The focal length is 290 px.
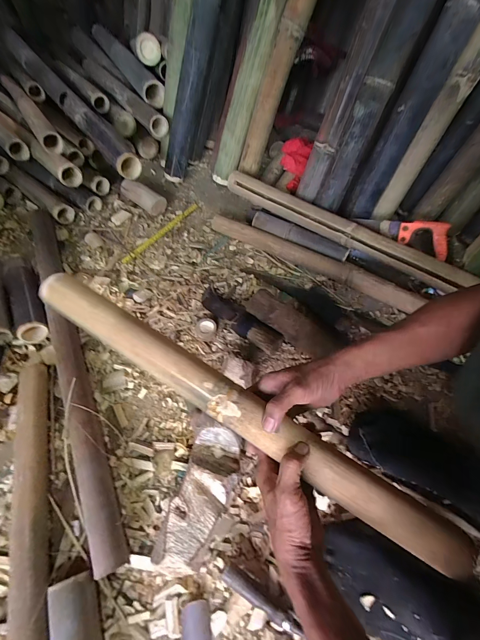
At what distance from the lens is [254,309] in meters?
0.638

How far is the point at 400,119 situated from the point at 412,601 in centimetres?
84.3

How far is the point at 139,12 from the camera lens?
1171 mm

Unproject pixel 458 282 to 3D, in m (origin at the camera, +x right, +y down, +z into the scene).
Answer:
(0.444, -0.076, 0.597)

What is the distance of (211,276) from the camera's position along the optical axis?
29.27 inches

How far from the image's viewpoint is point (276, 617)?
1.301ft

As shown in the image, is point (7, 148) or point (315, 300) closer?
point (315, 300)

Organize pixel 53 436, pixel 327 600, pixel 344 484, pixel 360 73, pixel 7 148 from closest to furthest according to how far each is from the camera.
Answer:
1. pixel 327 600
2. pixel 344 484
3. pixel 53 436
4. pixel 360 73
5. pixel 7 148

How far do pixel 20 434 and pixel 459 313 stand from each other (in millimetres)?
683

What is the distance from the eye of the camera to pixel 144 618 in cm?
41.1

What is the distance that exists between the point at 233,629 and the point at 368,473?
293 millimetres

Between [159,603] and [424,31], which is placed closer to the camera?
[159,603]

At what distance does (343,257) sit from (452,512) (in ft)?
1.740

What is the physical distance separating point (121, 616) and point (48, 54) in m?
1.989

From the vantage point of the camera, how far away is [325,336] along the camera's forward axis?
1.932 ft

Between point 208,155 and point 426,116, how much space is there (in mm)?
661

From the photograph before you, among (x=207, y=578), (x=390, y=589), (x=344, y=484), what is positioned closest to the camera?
(x=344, y=484)

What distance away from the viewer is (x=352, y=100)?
2.105 feet

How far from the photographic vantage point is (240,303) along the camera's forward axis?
70.6 cm

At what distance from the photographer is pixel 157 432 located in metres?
0.552

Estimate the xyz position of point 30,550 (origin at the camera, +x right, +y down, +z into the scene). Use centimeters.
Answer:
(-30.2, 33.1, 42.3)

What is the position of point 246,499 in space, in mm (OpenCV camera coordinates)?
(11, 298, 487)

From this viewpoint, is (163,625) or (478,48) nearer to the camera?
(163,625)
